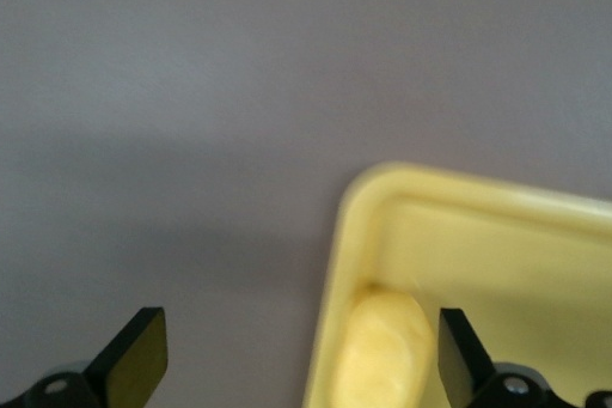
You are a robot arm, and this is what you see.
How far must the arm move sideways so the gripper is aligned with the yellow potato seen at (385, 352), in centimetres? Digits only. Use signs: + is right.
4
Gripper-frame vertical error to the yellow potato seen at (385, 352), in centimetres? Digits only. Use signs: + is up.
-6
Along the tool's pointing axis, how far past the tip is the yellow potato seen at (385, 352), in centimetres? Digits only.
10
